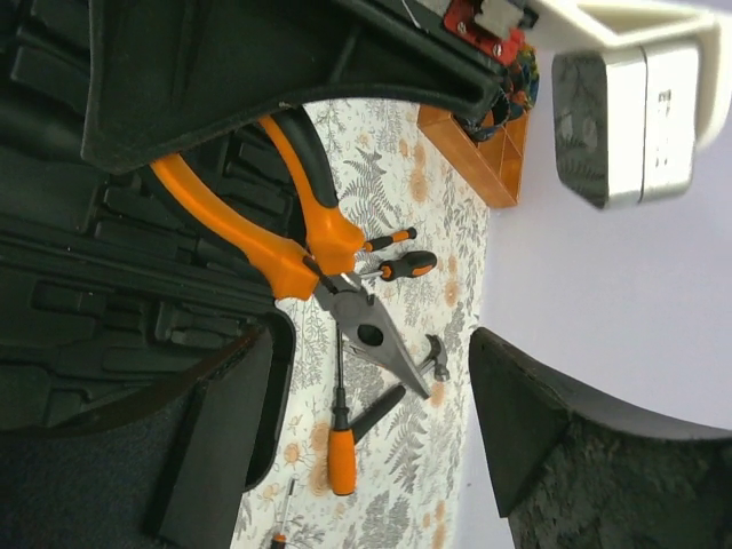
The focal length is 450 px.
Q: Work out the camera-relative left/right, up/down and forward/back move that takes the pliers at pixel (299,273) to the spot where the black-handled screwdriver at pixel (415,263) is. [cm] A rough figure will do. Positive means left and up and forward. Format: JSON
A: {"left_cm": -8, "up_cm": 2, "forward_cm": 38}
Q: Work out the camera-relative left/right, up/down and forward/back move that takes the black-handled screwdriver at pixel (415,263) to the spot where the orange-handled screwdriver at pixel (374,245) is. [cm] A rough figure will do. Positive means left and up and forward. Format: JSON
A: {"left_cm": 5, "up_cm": 2, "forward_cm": -4}
